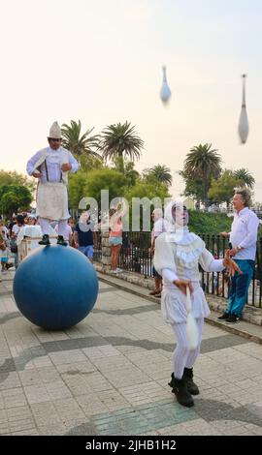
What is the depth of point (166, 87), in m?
3.854
